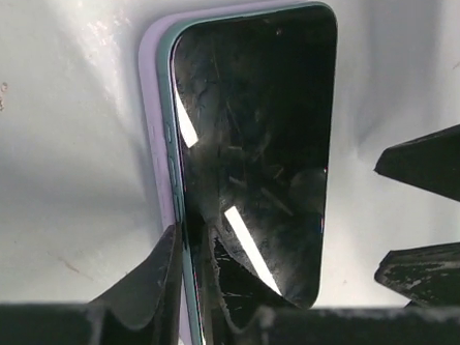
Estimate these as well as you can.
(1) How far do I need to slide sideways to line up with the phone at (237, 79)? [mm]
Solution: 15 mm to the right to line up with the phone at (237, 79).
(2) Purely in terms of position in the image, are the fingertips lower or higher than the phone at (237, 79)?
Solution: The fingertips are lower in the image.
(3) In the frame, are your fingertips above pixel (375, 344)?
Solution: Yes.
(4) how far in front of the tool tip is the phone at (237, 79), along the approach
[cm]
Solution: Close to 2.9 cm.
